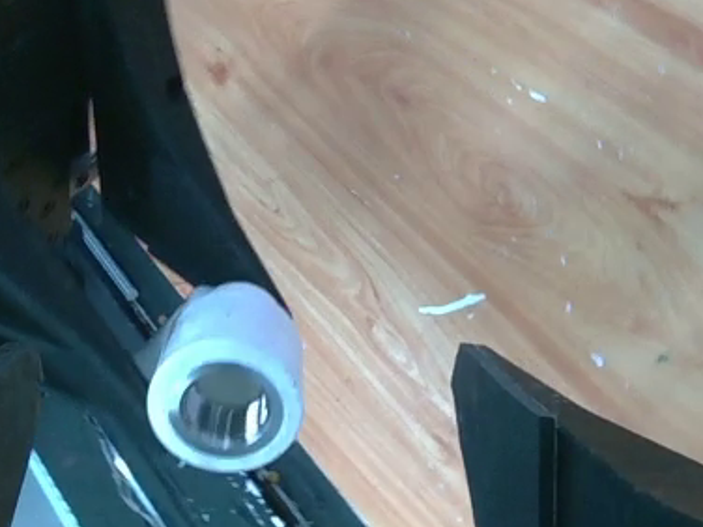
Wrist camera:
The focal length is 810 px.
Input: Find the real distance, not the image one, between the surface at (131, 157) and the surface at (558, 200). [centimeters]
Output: That's roughly 21 cm.
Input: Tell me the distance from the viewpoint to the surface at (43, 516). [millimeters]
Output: Approximately 511 mm.
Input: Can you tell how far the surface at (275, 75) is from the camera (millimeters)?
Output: It's roughly 466 mm from the lens.
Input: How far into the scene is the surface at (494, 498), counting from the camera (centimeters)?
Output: 12 cm or so.
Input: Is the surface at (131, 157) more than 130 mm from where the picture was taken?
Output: yes
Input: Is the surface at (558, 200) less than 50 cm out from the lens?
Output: yes
